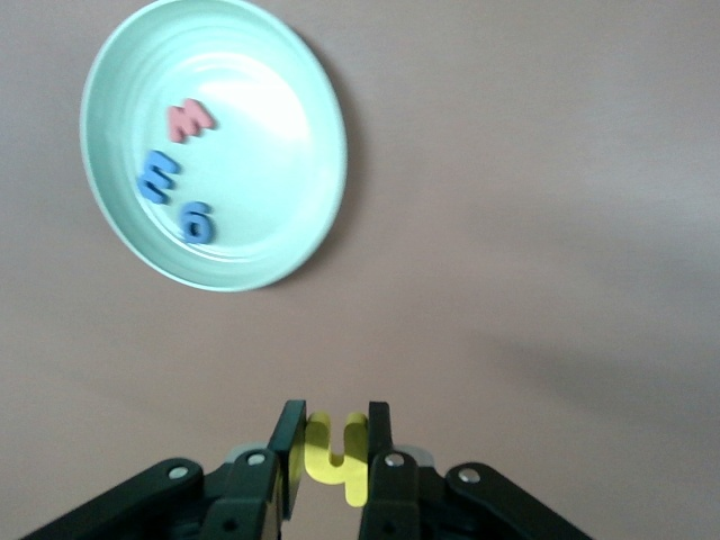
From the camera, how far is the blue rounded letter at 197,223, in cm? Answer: 34.0 centimetres
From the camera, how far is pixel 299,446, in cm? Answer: 14.6 centimetres
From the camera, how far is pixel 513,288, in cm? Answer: 31.2 centimetres
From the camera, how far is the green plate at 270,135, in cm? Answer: 31.1 centimetres
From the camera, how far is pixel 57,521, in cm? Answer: 9.2 centimetres
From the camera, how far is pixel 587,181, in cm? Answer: 28.4 centimetres
